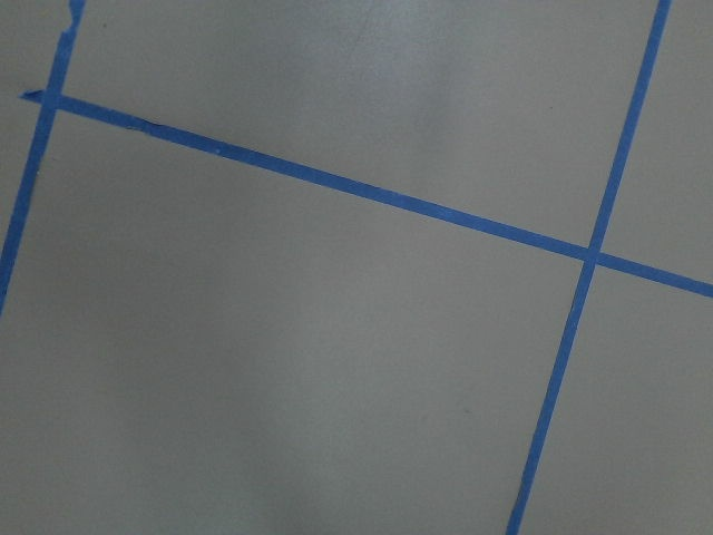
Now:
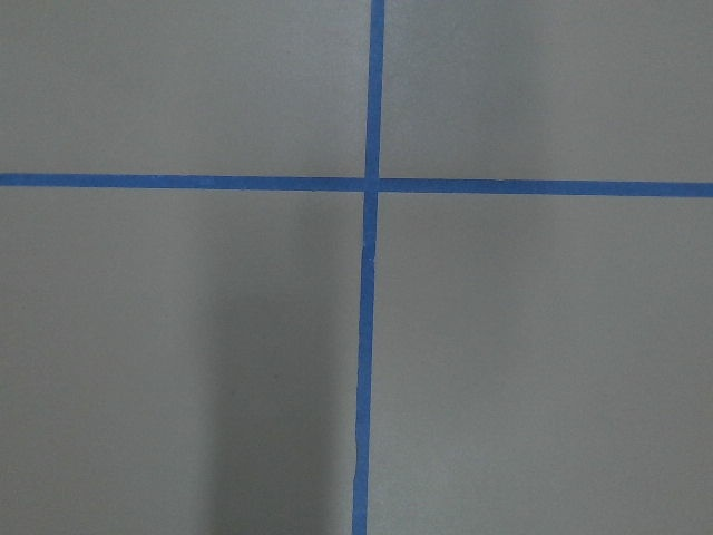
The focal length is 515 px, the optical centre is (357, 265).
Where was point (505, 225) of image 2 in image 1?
[687, 319]
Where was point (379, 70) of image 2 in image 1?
[624, 151]
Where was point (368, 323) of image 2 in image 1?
[556, 379]
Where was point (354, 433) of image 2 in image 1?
[521, 471]
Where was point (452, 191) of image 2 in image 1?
[655, 279]
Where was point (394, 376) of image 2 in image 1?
[566, 428]
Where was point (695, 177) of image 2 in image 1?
out of view
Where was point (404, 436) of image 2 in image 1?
[561, 480]
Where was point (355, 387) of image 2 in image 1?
[532, 432]
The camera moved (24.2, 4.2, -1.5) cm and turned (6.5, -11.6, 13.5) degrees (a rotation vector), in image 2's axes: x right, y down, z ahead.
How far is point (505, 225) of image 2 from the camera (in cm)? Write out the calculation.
Same point in image 1: (687, 319)
Lens distortion: small
Without the rotation = (687, 319) rotated by (-6.5, 11.6, -13.5) degrees = (875, 286)
Parallax in x = 875 - 505 = 370 px
Pixels from centre = 875 - 357 = 518 px
Depth = (focal length * move right - pixels from centre * move ahead) / parallax = (515 * 24.2 - 518 * (-1.5)) / 370 = (12463 - (-777)) / 370 = 13240 / 370 = 35.8 cm
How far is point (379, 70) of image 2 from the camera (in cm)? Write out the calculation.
Same point in image 1: (624, 151)
Lens distortion: small
Without the rotation = (624, 151) rotated by (-6.5, 11.6, -13.5) degrees = (730, 122)
Parallax in x = 730 - 379 = 351 px
Pixels from centre = 730 - 357 = 373 px
Depth = (focal length * move right - pixels from centre * move ahead) / parallax = (515 * 24.2 - 373 * (-1.5)) / 351 = (12463 - (-559.5)) / 351 = 13022.5 / 351 = 37.1 cm
